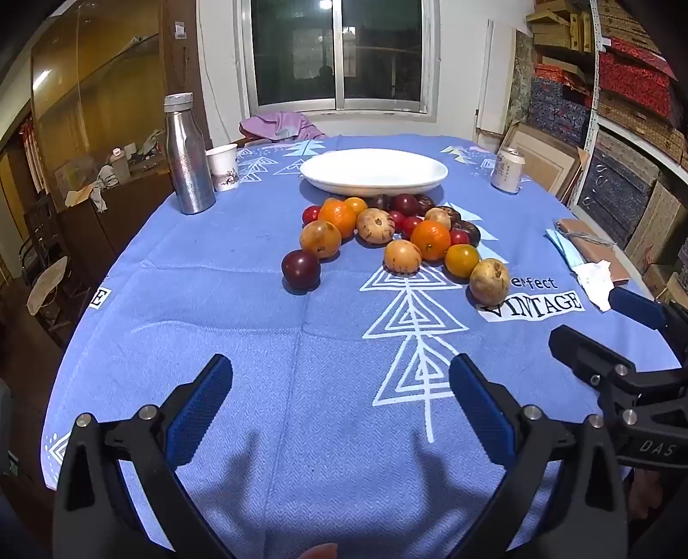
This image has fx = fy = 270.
* **distance from camera to the empty white plate near (374, 172) (m):** 0.482
* **depth of point (312, 382) (m):** 0.190
* **d_depth(point (518, 114), point (553, 171)) (m):** 0.245
* **larger camera distance point (396, 402) or point (410, 124):** point (410, 124)
* **point (247, 185) z distance from camera (m):** 0.479
* **point (180, 313) camera range (m):** 0.239
